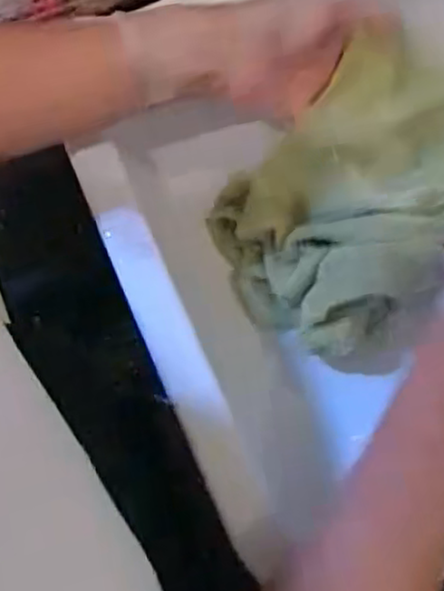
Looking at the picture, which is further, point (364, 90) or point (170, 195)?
point (170, 195)

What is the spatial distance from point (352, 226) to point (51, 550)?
308 mm

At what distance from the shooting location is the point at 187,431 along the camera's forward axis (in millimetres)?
417

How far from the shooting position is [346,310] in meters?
0.48

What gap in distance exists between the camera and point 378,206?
479 millimetres

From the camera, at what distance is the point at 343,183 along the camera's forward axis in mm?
484

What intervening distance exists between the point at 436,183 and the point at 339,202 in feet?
0.21

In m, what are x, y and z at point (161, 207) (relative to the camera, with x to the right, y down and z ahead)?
(-0.045, -0.065, 0.536)

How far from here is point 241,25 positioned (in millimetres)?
417

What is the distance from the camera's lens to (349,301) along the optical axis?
481 millimetres

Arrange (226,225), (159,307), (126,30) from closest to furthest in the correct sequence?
(126,30)
(159,307)
(226,225)

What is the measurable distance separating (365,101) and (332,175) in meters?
0.05

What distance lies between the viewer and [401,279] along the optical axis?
475 millimetres

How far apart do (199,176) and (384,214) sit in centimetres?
14.8

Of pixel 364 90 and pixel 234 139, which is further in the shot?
pixel 234 139

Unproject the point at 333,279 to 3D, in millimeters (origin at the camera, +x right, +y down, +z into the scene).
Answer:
(74, -11, 484)

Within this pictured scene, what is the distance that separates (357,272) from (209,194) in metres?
0.14

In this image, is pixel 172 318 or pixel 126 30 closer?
pixel 126 30

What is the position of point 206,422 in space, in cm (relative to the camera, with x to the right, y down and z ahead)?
(-0.9, 7.3, 42.5)

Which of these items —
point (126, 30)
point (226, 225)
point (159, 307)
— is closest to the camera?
point (126, 30)

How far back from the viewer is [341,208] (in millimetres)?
487

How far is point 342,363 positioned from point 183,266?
0.14 m

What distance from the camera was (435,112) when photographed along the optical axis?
1.549 ft
